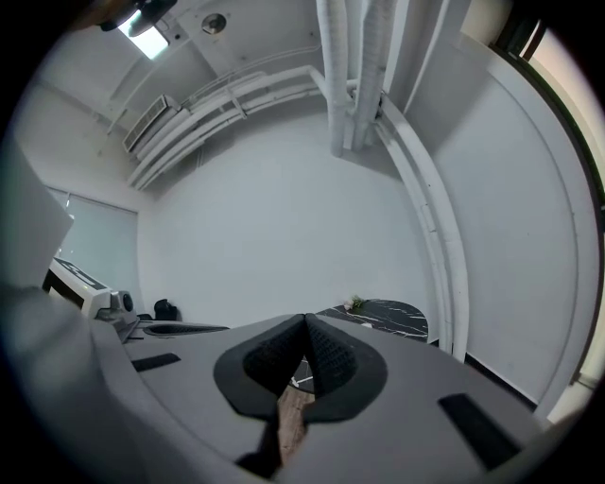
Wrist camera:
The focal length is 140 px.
Input: Tell me how far it is between the spot at pixel (197, 222) and the spot at pixel (347, 250). I need it in m.
Output: 1.71m
Input: Tell me how far it is between the spot at pixel (341, 198) and the spot at pixel (385, 280). I need it in m.
Output: 0.79m
Input: Tell me how far it is between the spot at pixel (274, 191) and the spot at pixel (192, 183). I need it in m.
Output: 1.30m
